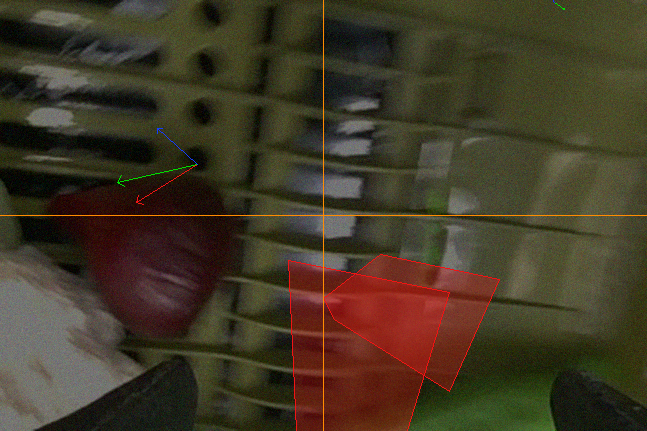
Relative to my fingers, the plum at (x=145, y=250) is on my left.
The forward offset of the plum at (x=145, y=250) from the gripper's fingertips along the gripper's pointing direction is 62 mm.
